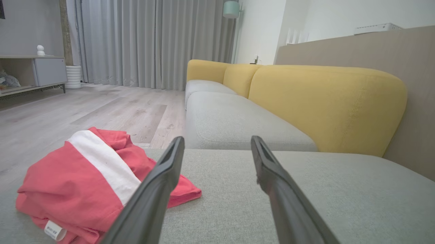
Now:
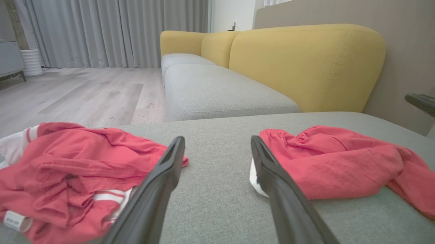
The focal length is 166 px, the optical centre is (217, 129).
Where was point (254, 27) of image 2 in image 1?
[275, 63]
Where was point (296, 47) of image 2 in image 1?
[315, 86]
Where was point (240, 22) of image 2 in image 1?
[262, 56]
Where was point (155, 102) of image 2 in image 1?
[175, 124]
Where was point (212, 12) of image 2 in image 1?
[237, 45]
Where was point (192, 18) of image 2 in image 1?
[218, 50]
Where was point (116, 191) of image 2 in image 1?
hidden
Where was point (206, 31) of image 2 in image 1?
[230, 61]
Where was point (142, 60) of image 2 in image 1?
[168, 83]
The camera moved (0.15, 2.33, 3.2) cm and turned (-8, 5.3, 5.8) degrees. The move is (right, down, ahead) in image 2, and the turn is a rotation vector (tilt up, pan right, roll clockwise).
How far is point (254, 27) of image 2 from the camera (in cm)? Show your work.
Same point in image 1: (275, 63)
Lens distortion: small
Without the rotation = (275, 63) rotated by (8, -5.3, -5.8) degrees = (253, 31)
Parallax in y = 31 - 27 = 4 px, too small to triangulate
Depth by eye ~ 171.3 cm
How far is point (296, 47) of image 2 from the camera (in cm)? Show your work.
Same point in image 1: (315, 86)
Lens distortion: small
Without the rotation = (315, 86) rotated by (8, -5.3, -5.8) degrees = (294, 54)
Parallax in y = 54 - 47 = 7 px, too small to triangulate
Depth by eye ~ 80.2 cm
